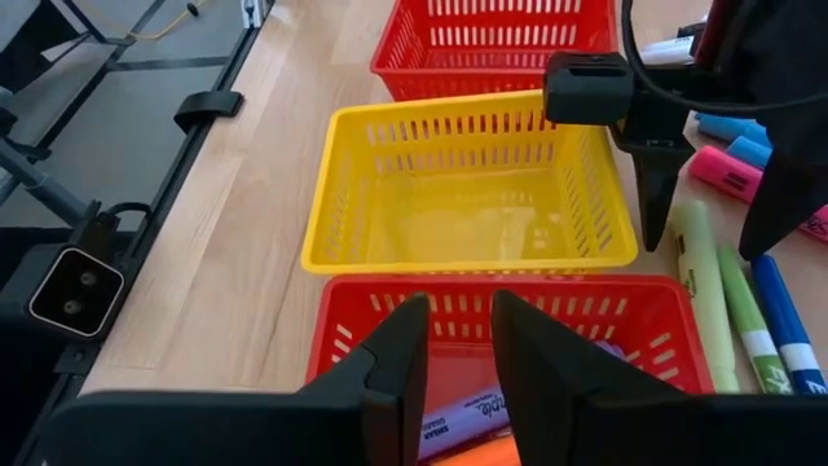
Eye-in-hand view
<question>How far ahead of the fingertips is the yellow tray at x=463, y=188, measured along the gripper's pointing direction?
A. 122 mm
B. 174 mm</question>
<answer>B</answer>
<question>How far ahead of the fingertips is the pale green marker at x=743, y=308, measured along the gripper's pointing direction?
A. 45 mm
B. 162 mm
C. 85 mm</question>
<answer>C</answer>
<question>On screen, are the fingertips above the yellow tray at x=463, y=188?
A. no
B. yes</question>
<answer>A</answer>
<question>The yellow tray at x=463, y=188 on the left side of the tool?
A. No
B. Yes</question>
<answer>A</answer>
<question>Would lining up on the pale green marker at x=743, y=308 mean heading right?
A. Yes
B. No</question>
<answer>A</answer>
